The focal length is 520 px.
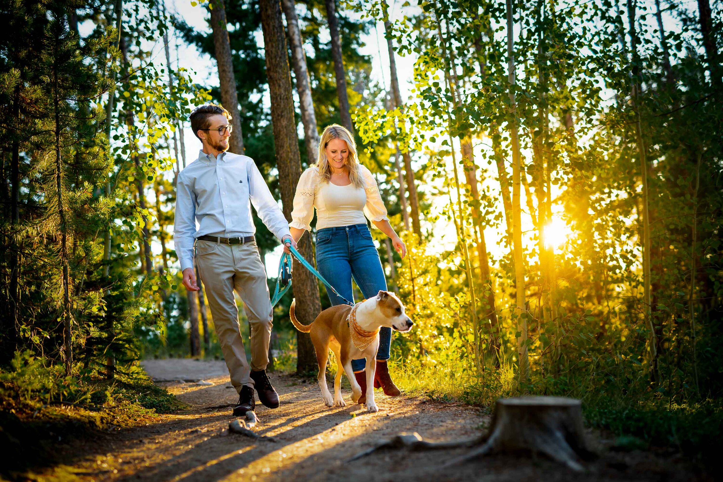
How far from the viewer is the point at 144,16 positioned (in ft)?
23.3

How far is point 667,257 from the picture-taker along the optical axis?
6.88m

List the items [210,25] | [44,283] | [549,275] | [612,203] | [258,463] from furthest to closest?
[210,25] > [612,203] > [549,275] > [44,283] > [258,463]

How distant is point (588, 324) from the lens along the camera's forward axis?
5.16 meters

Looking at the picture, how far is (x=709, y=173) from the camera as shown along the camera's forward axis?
21.7ft

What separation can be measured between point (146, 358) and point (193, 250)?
1714cm

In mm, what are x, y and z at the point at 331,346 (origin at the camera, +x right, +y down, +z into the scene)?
(-303, 1069, 5266)

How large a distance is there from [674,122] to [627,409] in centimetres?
395

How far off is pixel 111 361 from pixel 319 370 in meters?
3.09

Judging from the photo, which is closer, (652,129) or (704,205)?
(652,129)

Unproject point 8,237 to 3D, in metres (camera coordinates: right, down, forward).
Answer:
(-3.06, -0.03, 4.52)

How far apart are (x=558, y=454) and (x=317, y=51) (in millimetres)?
15200

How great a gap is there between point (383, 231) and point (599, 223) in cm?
307

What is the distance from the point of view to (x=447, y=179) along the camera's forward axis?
636 centimetres

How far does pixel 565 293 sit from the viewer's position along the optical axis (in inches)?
200

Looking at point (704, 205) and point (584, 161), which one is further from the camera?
point (704, 205)

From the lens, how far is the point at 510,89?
16.8 feet

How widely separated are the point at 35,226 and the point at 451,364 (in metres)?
4.96

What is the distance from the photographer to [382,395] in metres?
5.60

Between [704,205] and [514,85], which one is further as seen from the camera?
[704,205]

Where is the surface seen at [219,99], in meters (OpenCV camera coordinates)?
(-4.43, -4.40, 16.17)

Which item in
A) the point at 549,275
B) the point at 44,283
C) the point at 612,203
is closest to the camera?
the point at 44,283

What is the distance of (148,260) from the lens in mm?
15398
